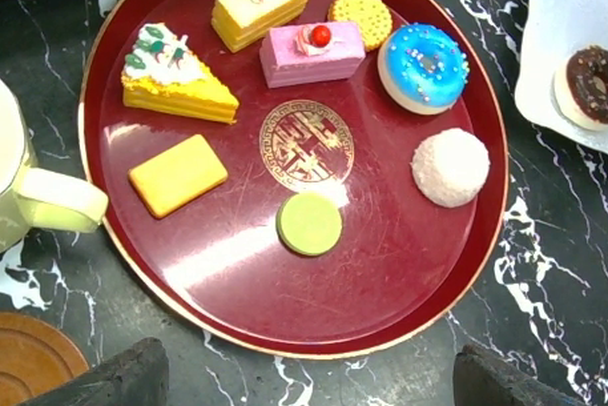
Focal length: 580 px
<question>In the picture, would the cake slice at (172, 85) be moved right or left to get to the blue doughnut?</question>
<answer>Right</answer>
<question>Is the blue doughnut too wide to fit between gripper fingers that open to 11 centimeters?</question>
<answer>No</answer>
